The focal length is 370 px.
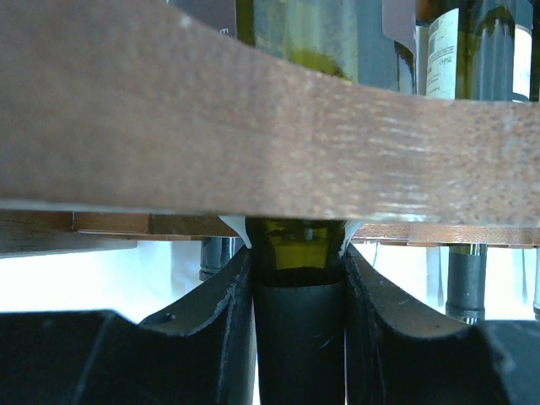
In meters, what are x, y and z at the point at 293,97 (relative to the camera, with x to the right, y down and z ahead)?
(0.004, -0.019, 0.067)

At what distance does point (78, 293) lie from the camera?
24.8 centimetres

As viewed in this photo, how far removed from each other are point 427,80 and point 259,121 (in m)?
0.260

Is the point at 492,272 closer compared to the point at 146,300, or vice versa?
the point at 146,300

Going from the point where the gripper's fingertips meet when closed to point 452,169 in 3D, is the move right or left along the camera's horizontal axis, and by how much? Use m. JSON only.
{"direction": "right", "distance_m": 0.025}

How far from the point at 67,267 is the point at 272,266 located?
19.5cm

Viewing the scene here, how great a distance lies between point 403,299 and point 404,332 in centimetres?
2.9

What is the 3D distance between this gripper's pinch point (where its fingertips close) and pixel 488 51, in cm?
21.2

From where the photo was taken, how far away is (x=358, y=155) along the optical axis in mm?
71

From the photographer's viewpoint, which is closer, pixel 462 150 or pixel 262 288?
pixel 462 150

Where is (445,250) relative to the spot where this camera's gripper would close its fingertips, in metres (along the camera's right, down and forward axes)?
(0.141, 0.023, 0.159)

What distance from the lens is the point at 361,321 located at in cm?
9.3

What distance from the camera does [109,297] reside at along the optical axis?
252mm

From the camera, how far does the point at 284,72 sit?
6.6cm

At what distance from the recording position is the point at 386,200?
0.236ft

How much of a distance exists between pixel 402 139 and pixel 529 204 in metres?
0.029

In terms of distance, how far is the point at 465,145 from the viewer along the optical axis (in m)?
0.071

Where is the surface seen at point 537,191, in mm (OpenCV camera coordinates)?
(55, -2, 70)

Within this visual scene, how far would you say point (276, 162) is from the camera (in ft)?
0.218

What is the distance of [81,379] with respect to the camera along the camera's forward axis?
0.114ft

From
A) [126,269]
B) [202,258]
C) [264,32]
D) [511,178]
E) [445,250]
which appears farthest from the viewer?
[445,250]

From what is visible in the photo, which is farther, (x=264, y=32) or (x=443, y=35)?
(x=443, y=35)

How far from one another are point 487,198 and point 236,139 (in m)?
0.052

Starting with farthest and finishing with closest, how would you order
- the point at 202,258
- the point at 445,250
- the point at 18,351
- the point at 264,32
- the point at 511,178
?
1. the point at 445,250
2. the point at 202,258
3. the point at 264,32
4. the point at 511,178
5. the point at 18,351

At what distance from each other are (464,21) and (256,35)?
0.232 m

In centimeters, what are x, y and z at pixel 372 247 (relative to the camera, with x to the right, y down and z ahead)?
(8.4, 3.7, 29.2)

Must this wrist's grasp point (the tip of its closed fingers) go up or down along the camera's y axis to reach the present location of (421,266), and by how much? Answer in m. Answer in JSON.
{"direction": "down", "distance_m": 0.035}
